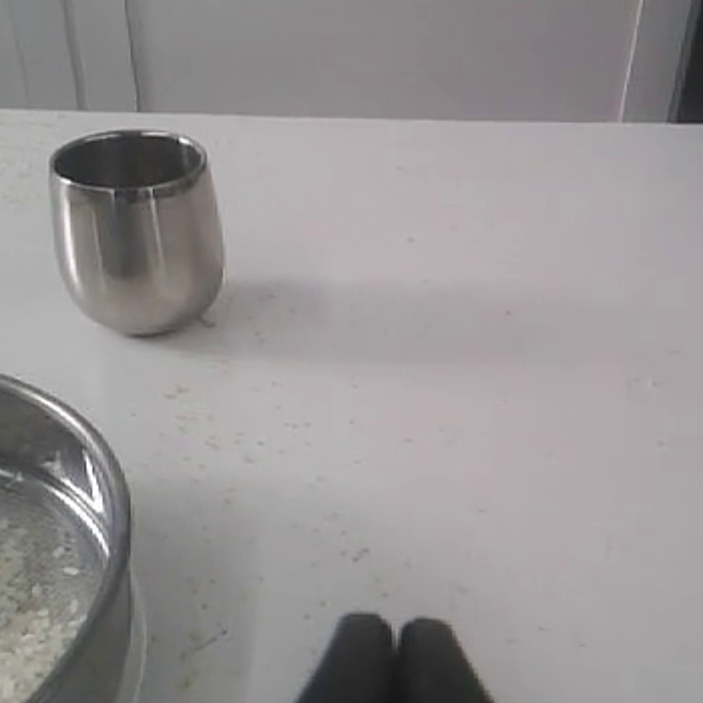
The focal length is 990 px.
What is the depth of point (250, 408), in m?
0.432
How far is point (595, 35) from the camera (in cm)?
86.8
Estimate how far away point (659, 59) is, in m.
0.879
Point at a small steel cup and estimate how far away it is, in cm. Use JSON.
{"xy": [131, 193], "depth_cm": 42.5}
